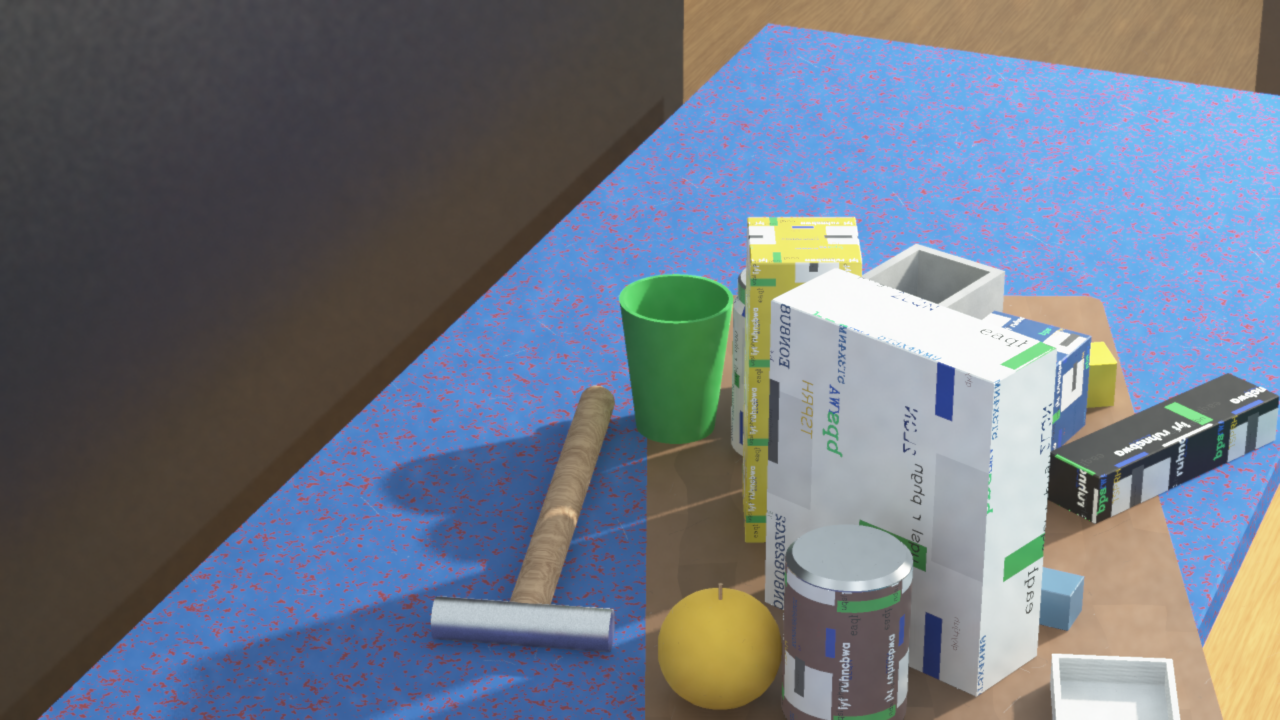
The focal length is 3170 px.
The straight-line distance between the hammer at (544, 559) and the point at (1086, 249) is 0.67 m.
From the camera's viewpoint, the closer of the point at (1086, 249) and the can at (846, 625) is the can at (846, 625).
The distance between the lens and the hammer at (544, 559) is 2.00 m.
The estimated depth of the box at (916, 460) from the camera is 1.87 m.
